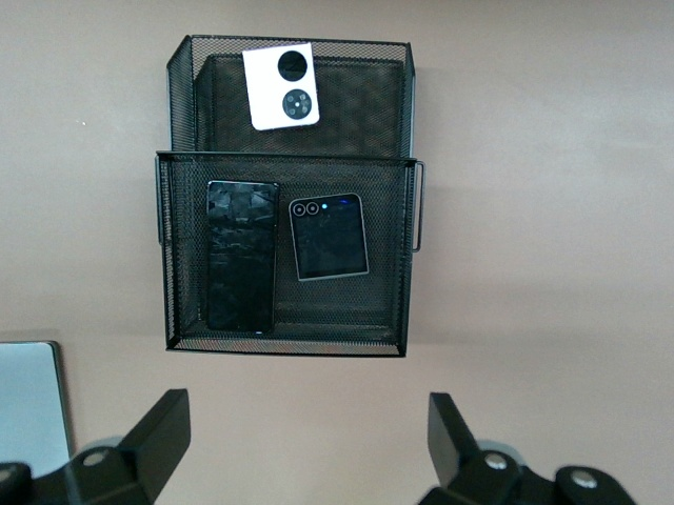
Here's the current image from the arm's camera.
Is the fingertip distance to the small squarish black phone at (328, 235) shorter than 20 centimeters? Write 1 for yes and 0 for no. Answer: 0
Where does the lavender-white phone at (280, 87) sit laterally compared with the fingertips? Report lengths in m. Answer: Left: 0.05 meters.
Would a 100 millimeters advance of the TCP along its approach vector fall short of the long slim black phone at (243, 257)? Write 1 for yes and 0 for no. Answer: 1
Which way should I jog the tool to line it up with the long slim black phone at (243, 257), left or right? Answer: Left.
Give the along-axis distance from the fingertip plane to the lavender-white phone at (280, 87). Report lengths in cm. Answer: Roughly 30 centimeters.
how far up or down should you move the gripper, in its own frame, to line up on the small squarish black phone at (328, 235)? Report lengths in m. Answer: Up: 0.05 meters.
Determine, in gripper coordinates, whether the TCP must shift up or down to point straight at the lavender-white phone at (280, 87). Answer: Up.
